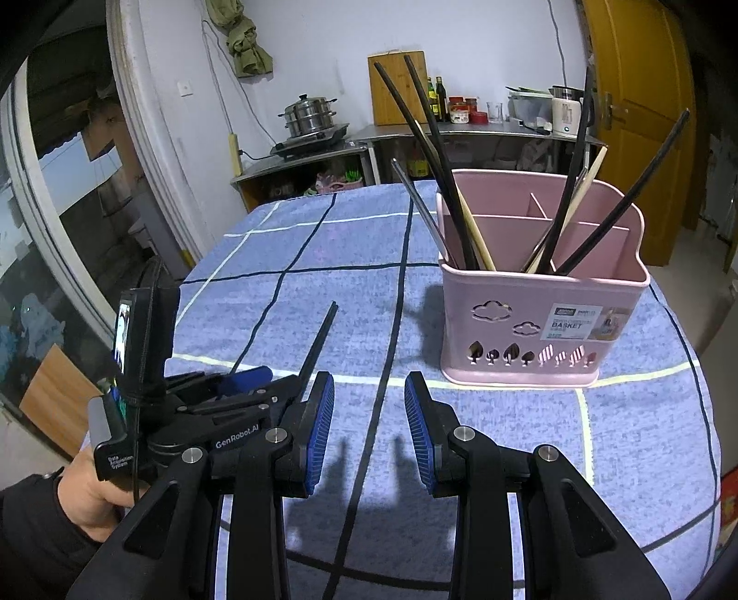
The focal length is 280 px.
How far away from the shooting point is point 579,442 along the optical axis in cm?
14.8

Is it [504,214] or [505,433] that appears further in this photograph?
[504,214]

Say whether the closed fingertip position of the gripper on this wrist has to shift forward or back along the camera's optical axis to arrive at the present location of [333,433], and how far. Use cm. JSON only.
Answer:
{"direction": "forward", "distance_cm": 7.7}

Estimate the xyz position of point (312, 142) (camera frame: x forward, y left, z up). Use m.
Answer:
(1.107, 0.248, 0.759)

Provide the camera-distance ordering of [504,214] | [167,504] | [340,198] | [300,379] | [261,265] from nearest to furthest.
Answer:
[167,504]
[504,214]
[300,379]
[261,265]
[340,198]

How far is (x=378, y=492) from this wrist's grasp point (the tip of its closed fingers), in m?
0.094

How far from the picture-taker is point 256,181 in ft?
4.479

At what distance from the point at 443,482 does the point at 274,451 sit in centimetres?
4.7

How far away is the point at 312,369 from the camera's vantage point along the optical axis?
0.842ft

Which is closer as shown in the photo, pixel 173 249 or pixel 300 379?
pixel 300 379

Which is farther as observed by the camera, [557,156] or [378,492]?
[557,156]

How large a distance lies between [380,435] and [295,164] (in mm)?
1267

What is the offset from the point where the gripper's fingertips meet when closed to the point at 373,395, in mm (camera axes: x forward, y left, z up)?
(95, -4, -32)

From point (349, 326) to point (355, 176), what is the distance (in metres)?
1.111

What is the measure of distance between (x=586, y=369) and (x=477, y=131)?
1.129 meters

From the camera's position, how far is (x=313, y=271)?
37.1 cm

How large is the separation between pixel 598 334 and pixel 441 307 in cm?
15.9

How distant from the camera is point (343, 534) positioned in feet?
0.478

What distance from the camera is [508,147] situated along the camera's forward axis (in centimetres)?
121.6

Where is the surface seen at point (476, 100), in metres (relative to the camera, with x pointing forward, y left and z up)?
(1.123, -0.586, 1.120)

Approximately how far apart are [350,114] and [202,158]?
85.6 centimetres

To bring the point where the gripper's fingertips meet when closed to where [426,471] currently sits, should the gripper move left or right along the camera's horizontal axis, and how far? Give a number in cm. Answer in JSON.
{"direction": "right", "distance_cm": 1.7}

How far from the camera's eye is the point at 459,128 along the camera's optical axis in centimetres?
101.9

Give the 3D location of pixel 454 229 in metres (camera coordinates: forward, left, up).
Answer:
(0.167, -0.054, 0.050)

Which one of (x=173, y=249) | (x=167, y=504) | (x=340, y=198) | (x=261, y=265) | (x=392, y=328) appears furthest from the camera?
(x=173, y=249)

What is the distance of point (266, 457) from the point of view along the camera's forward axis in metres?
0.067

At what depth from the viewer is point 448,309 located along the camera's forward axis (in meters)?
0.180
